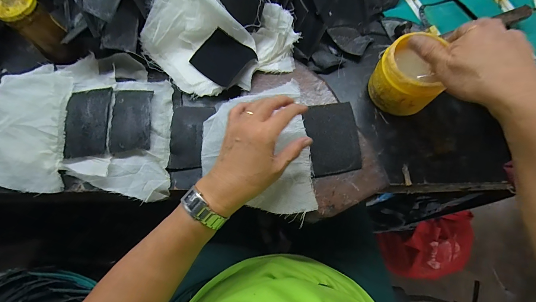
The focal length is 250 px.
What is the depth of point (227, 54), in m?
0.407
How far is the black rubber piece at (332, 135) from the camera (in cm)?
36.6
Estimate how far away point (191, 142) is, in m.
0.384
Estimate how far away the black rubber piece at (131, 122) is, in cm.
38.9
